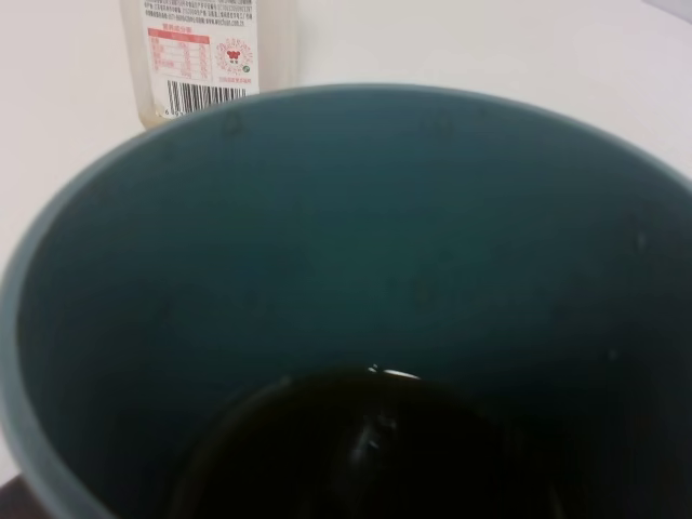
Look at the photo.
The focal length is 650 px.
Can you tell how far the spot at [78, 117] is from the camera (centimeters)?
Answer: 25.0 cm
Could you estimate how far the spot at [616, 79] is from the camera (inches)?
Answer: 13.8 in
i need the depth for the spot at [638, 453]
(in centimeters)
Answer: 10.6 cm
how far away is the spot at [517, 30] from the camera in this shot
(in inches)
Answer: 15.4 in
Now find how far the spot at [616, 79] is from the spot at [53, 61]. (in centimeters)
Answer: 27.8 cm
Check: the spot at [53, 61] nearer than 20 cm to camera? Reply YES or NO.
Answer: NO
